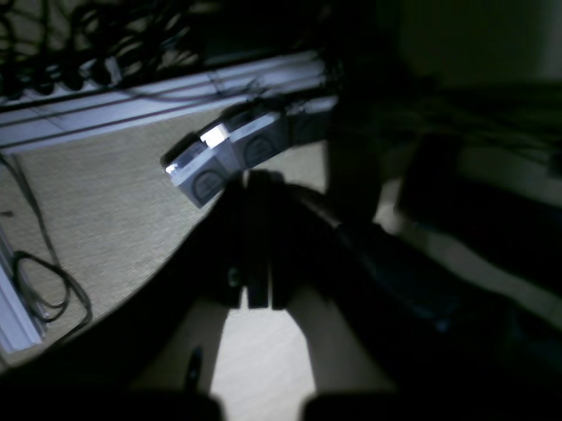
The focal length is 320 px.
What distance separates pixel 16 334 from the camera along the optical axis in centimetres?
56.2

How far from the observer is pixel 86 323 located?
0.655 metres

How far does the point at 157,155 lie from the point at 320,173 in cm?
36.8

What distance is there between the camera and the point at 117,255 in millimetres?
640

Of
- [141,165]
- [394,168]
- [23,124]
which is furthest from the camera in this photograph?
[394,168]

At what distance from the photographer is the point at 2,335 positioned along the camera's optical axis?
1.814 feet

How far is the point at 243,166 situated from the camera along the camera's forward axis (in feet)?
2.186

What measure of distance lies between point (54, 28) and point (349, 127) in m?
0.566

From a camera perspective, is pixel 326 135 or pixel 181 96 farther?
pixel 326 135

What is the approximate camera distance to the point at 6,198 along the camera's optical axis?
21.12 inches

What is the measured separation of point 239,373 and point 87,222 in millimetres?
545

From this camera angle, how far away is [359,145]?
0.788 meters

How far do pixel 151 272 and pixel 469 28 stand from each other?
95.2 cm

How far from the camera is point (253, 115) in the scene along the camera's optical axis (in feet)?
2.049

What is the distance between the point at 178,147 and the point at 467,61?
0.753m

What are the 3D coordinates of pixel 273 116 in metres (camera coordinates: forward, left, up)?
(0.641, 0.017, 0.189)

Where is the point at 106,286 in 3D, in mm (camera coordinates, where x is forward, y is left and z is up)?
(650, 364, -158)

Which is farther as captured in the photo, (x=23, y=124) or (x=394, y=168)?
(x=394, y=168)

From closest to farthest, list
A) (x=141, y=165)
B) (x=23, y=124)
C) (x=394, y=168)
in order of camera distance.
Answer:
1. (x=23, y=124)
2. (x=141, y=165)
3. (x=394, y=168)

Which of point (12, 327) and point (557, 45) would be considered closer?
point (12, 327)

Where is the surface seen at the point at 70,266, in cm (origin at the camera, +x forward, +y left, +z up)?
(61.0, 41.6, -11.0)

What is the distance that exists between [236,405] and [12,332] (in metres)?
0.574

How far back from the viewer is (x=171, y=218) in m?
0.663
